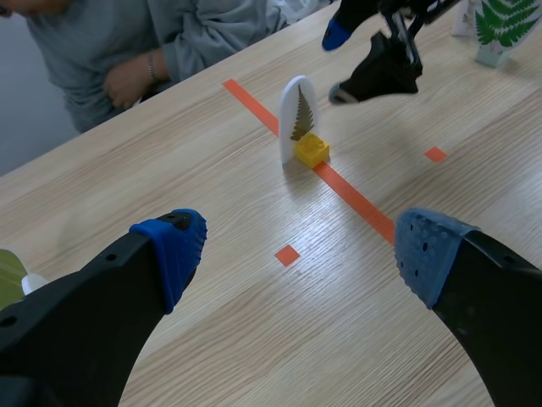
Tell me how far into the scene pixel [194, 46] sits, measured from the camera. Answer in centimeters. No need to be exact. 66cm
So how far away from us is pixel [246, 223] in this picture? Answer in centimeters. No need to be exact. 39cm
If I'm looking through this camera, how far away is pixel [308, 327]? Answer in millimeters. 314mm
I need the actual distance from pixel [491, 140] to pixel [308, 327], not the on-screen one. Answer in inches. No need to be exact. 12in
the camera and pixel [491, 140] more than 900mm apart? no
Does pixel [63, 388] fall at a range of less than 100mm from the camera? yes
